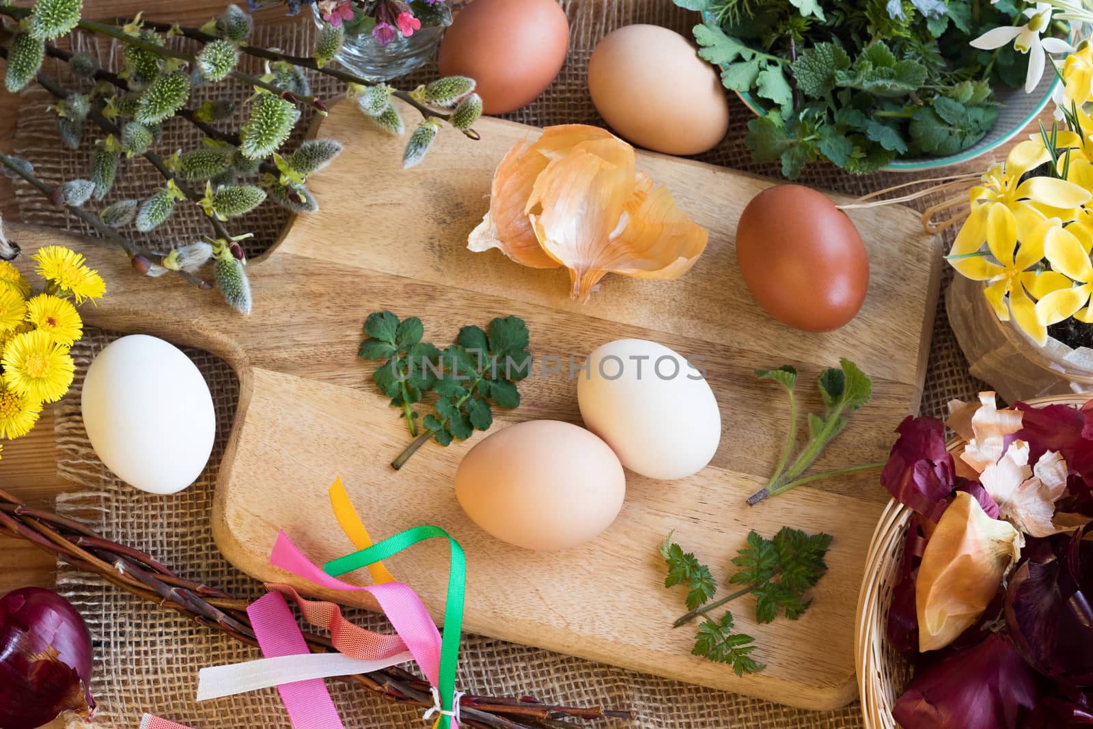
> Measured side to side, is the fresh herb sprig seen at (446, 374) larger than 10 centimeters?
no
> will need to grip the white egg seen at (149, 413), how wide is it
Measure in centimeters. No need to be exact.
roughly 4 centimeters
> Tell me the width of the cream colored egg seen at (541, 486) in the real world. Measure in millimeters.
roughly 42 millimeters
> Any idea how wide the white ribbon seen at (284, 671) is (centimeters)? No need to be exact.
roughly 1 centimeter
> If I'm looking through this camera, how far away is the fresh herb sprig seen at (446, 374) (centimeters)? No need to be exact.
roughly 47 centimeters
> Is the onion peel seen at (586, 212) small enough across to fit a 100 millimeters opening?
yes
